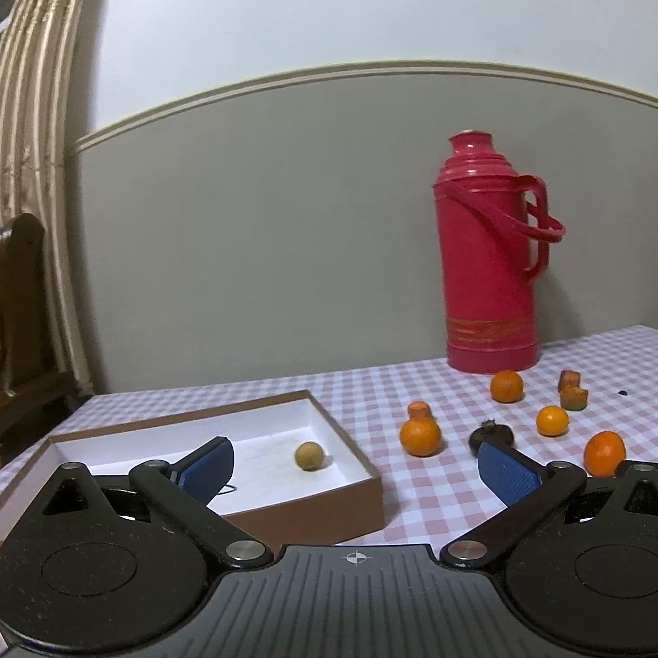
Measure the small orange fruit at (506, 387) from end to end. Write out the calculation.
Actual size ≈ 3.9 cm
Edge pixels: (506, 370), (506, 403)
Apparent size = 403 - 370 = 33 px
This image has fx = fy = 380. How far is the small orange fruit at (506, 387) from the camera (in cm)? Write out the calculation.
Distance from the camera = focal length × actual size / apparent size = 380 × 3.9 / 33 = 44.9 cm
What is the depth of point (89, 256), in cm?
63.3
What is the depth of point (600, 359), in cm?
51.6
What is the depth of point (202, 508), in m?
0.074
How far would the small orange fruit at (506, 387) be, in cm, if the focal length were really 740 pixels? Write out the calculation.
Distance from the camera = focal length × actual size / apparent size = 740 × 3.9 / 33 = 87.5 cm
